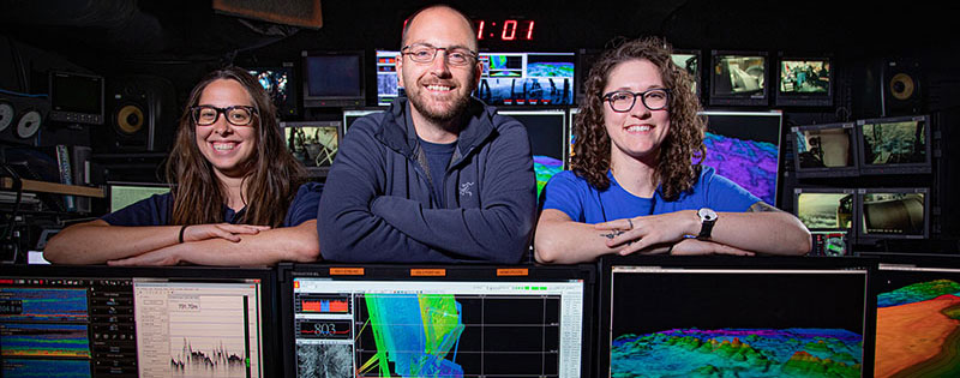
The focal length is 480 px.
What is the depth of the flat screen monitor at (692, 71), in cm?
336.9
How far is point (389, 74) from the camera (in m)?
3.40
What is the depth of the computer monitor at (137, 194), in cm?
284.2
